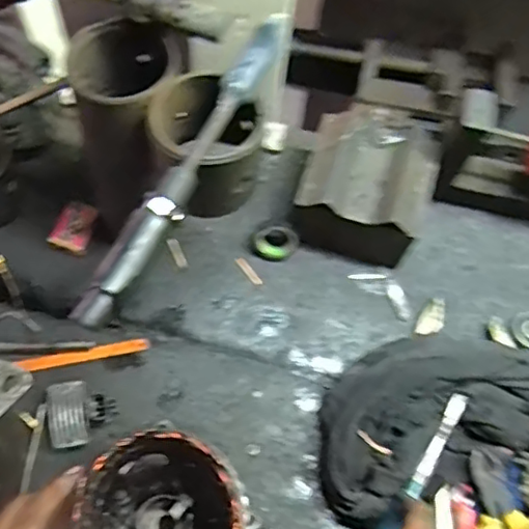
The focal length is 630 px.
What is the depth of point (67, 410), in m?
0.589
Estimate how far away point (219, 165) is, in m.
0.452
